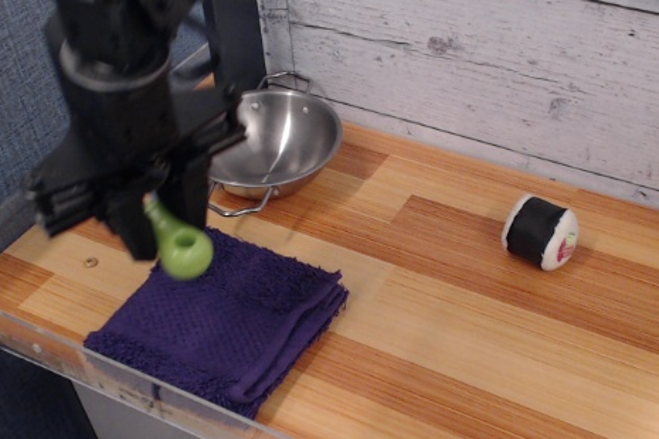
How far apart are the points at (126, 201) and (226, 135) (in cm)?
5.8
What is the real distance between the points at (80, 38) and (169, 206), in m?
0.12
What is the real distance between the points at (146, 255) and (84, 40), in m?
0.11
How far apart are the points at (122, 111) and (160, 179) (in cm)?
5.3
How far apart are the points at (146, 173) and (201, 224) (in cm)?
4.4
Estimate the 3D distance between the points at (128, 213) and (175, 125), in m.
0.04
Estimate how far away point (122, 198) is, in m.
0.36
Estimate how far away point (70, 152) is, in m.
0.35
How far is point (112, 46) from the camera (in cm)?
31.2
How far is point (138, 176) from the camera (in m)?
0.37
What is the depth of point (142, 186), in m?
0.38
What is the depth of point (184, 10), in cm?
32.5
